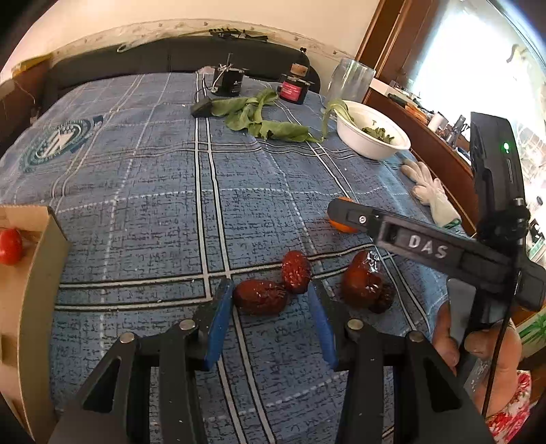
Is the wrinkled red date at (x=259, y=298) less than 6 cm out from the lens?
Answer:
no
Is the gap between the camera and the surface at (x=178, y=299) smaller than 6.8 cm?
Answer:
no
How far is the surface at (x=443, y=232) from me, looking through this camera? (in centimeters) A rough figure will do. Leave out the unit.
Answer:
8
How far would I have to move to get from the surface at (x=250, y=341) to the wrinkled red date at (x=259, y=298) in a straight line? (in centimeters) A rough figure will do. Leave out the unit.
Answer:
3
